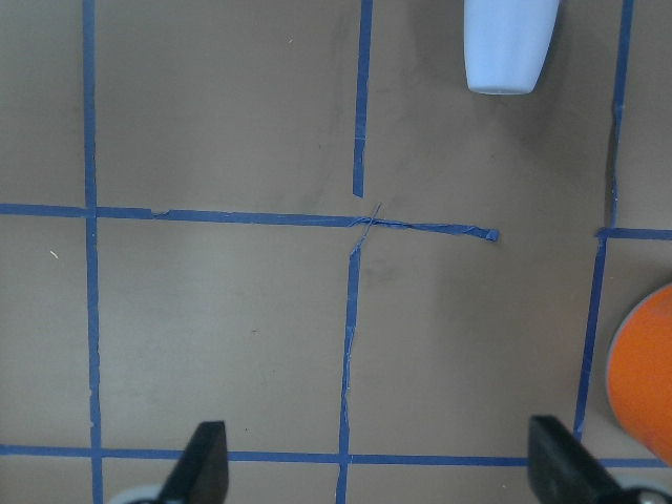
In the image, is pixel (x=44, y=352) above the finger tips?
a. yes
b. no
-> a
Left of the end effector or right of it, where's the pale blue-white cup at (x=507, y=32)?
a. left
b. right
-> b
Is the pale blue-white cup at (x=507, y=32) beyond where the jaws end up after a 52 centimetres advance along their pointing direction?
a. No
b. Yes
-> a
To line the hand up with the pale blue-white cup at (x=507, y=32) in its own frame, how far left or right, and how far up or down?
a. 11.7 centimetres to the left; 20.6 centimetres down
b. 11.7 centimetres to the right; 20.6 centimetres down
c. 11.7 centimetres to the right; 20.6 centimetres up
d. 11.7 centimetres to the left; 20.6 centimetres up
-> c
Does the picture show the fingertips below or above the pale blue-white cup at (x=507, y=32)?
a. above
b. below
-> b
